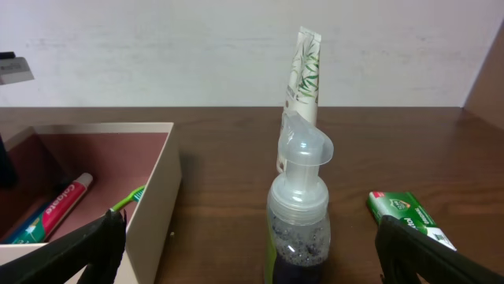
Stitching this image onto the right end of a panorama, would the toothpaste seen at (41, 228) sit nearer the stitch line than the far edge?
Answer:
Yes
The toothpaste never gets reached by a sideways scan starting at the image centre if the scan goes which way, left or right?
Answer:
Right
